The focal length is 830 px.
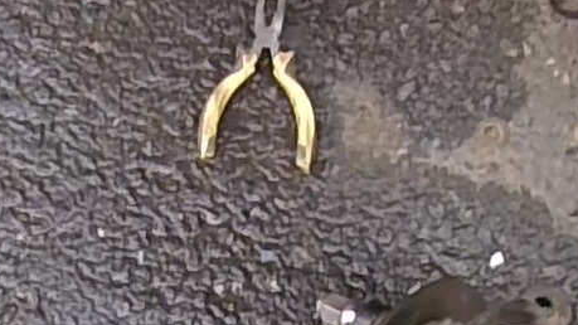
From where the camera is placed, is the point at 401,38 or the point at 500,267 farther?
the point at 401,38

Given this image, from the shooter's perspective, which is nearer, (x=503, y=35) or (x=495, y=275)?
(x=495, y=275)

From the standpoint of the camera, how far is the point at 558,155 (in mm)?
634

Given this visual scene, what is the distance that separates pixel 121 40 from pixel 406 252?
274 mm

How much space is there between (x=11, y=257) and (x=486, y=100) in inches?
14.69

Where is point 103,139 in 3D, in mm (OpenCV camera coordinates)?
(-139, -17, 620)

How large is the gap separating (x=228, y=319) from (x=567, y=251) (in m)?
0.251

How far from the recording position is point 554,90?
2.146 ft

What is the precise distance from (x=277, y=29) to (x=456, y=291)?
0.845 ft

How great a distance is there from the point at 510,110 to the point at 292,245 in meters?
0.202

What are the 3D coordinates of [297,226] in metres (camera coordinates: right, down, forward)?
(0.006, 0.046, 0.601)

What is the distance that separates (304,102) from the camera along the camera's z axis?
2.028 ft

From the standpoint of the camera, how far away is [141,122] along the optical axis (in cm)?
62.8

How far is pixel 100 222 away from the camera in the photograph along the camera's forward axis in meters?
0.594

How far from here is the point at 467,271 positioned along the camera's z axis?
0.596 metres

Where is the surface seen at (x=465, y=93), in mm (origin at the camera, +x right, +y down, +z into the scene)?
(137, -53, 649)

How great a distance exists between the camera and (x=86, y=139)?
0.619 metres

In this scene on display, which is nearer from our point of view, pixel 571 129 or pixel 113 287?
pixel 113 287

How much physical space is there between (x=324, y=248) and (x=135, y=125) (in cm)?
17.0

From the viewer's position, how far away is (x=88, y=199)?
1.972 ft

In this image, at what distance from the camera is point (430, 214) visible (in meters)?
0.610
